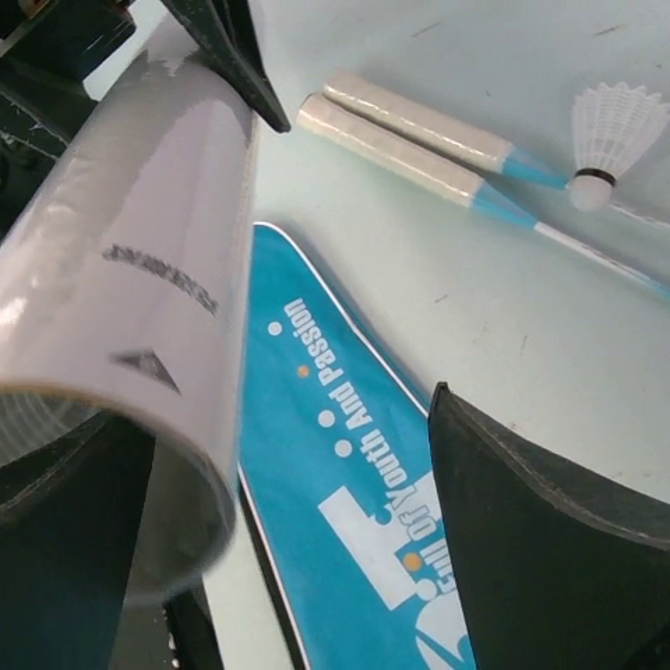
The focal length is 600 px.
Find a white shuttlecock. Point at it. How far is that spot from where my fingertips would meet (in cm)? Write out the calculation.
Where the fingertips would meet: at (290, 403), depth: about 14.9 cm
White shuttlecock: at (619, 112), depth: about 39.2 cm
Ahead = object depth - fingertip depth = 39.2 - 14.9 = 24.3 cm
Right of the fingertips: about 21.3 cm
Down from the fingertips: about -16.3 cm
Distance = sqrt(ahead^2 + right^2 + down^2) = sqrt(24.3^2 + 21.3^2 + (-16.3)^2) = 36.2 cm
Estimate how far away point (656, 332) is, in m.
0.402
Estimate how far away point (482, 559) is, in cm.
11.0
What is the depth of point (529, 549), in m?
0.088
